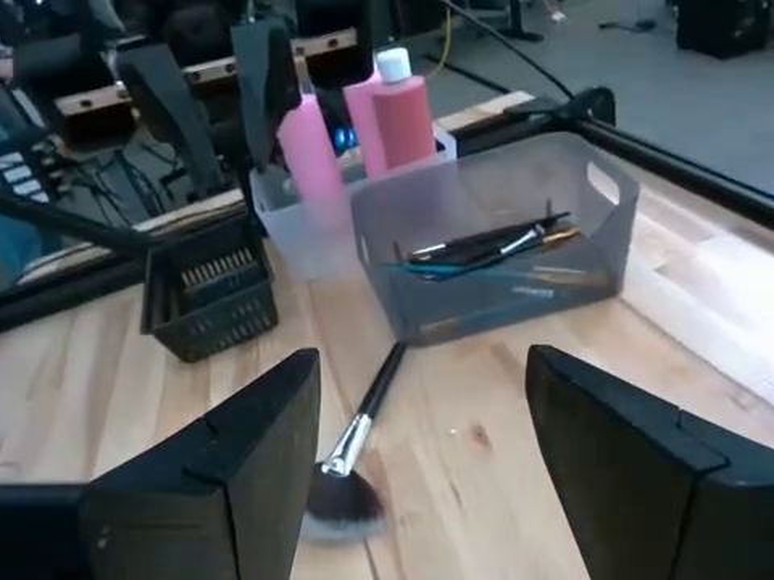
Query: I need the approach-axis distance from the fingertips to the black-handled brush.
Result: 14.1 cm
Query: In the wrist camera image, does the gripper need to move up or down to point straight at the silver ferrule at <342, 459>?
Result: down
Query: would 8 cm of forward travel leave the gripper short of the silver ferrule at <342, 459>
Yes or no?
Result: yes
Query: what in-plane offset gets the end effector aligned with the black-handled brush in the wrist cam view
Result: left 3.4 cm / down 16.6 cm
Query: Check whether the silver ferrule at <342, 459> lies right of the TCP. Yes or no?
Result: no
